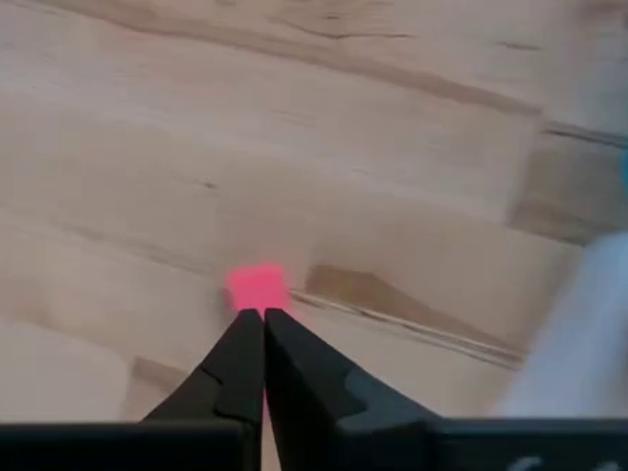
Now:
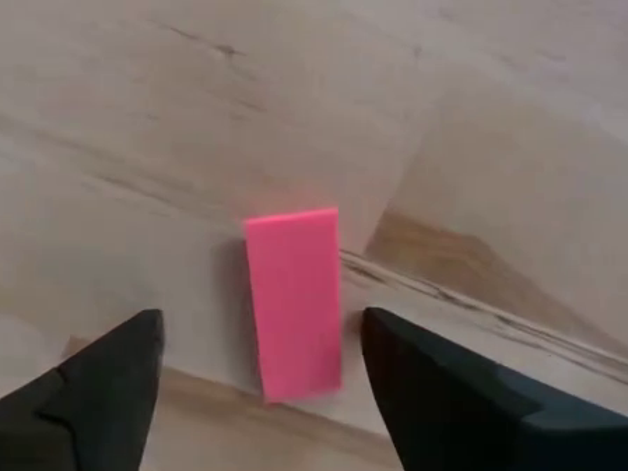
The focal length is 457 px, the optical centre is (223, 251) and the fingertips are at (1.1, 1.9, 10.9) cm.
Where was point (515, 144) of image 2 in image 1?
[382, 218]
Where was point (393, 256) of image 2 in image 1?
[324, 290]
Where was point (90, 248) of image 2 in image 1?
[143, 299]
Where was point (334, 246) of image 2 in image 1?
[283, 287]
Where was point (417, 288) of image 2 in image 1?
[344, 310]
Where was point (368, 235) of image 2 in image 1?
[304, 279]
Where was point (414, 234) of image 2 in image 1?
[334, 275]
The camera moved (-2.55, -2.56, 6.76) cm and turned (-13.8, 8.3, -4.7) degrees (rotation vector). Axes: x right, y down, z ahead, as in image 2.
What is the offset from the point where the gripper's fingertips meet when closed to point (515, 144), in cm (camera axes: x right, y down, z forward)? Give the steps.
Match in image 1: (382, 218)
Lens distortion: small
With the camera's turn undone = (382, 218) rotated by (13.8, -8.3, 4.7) degrees = (323, 118)
Parallax in x = 323 - 515 = -192 px
Pixels from centre = 323 - 223 = 100 px
Depth = (focal length × move right - pixels from centre × move ahead) / parallax = (457 × (-2.55) - 100 × 6.76) / (-192) = (-1165.35 - 676) / (-192) = -1841.35 / (-192) = 9.6 cm
Right of the camera = (x - centre x) × depth / focal length = (515 - 223) × 9.6 / 457 = 6.1 cm
Down from the camera = (y - centre y) × depth / focal length = (144 - 251) × 9.6 / 457 = -2.2 cm
From the fingertips = (right, down, depth) - fingertips = (6.1, -2.2, 9.6) - (1.1, 1.9, 10.9) = (5.0, -4.1, -1.3) cm
Is that point where the fingertips would close? no
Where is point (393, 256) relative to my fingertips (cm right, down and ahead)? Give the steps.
Match in image 1: (324, 290)
Lens distortion: small
With the camera's turn undone = (324, 290) rotated by (13.8, -8.3, 4.7) degrees = (258, 185)
Parallax in x = 258 - 393 = -135 px
Pixels from centre = 258 - 223 = 35 px
Depth = (focal length × move right - pixels from centre × move ahead) / parallax = (457 × (-2.55) - 35 × 6.76) / (-135) = (-1165.35 - 236.6) / (-135) = -1401.95 / (-135) = 10.4 cm
Right of the camera = (x - centre x) × depth / focal length = (393 - 223) × 10.4 / 457 = 3.9 cm
Down from the camera = (y - centre y) × depth / focal length = (256 - 251) × 10.4 / 457 = 0.1 cm
From the fingertips = (right, down, depth) - fingertips = (3.9, 0.1, 10.4) - (1.1, 1.9, 10.9) = (2.8, -1.8, -0.5) cm
Is that point where the fingertips would close? no
